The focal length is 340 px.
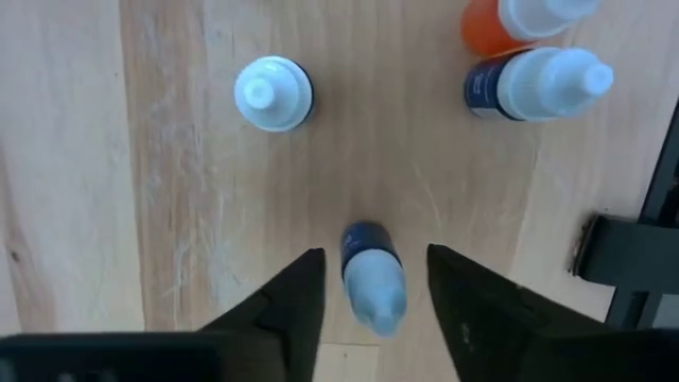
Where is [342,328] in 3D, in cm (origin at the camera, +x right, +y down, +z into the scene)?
(0.0, 5.1, 13.0)

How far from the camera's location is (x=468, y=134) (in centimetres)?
11.0

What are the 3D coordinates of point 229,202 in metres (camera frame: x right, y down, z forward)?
(-0.038, 0.003, 0.116)

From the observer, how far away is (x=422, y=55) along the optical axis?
0.339ft

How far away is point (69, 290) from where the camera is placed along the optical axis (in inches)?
4.96

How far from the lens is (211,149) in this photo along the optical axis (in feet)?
0.365

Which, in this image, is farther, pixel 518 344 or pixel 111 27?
pixel 111 27

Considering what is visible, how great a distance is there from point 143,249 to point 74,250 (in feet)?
0.082

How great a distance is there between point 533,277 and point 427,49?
0.290ft

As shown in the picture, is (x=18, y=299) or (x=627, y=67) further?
(x=18, y=299)

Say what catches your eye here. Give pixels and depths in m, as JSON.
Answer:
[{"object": "blue food coloring bottle", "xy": [370, 278], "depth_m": 0.088}]

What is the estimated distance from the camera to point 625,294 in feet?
0.398

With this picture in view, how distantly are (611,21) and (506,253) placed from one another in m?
0.078

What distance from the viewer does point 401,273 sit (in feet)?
0.303

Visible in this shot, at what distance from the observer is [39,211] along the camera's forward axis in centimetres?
11.7

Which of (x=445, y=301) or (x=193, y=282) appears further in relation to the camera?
(x=193, y=282)

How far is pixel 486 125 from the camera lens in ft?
0.358

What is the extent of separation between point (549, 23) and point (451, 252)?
6.1 centimetres
